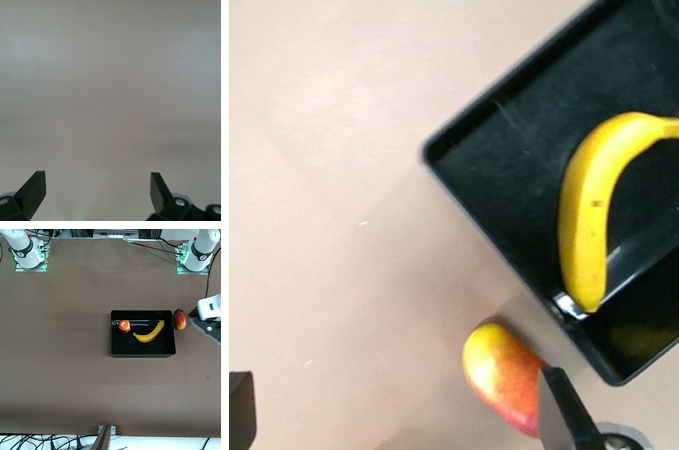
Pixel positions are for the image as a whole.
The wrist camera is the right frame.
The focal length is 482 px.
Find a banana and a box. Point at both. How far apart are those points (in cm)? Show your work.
Banana: pixel (587, 206), depth ≈ 41.2 cm
Box: pixel (463, 177), depth ≈ 44.5 cm
Offset in the image plane ≈ 10.7 cm
Depth offset = 44.5 − 41.2 = 3.3 cm
Distance = √(offset in the image plane² + depth offset²) = √(10.7² + 3.3²) = 11.2 cm
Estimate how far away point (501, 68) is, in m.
0.436
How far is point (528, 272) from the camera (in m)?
0.458
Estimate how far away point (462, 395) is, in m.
0.471
